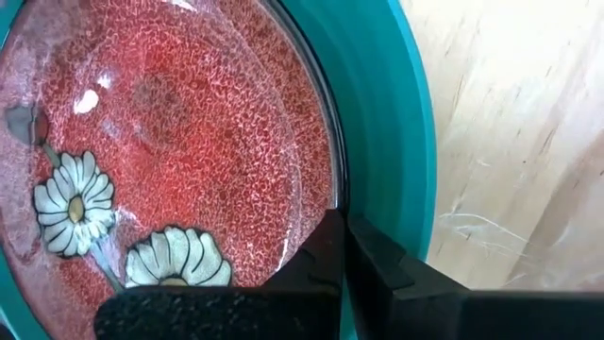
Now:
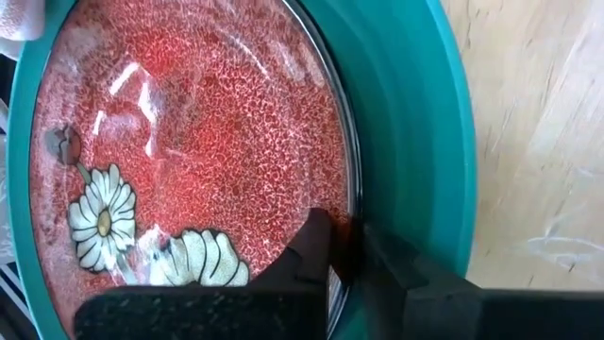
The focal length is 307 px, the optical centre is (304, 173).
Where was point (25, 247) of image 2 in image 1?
out of view
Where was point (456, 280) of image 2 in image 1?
on the gripper
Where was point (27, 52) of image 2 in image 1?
out of view
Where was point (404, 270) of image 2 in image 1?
on the gripper
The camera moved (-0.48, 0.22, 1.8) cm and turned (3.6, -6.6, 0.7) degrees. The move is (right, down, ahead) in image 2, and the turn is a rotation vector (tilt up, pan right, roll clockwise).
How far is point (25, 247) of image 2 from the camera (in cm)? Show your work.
In image 1: out of view, so can't triangulate
Depth ≈ 17.8 cm
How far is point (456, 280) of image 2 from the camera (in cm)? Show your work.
In image 1: it moves with the camera, so can't triangulate
Depth ≈ 6.0 cm
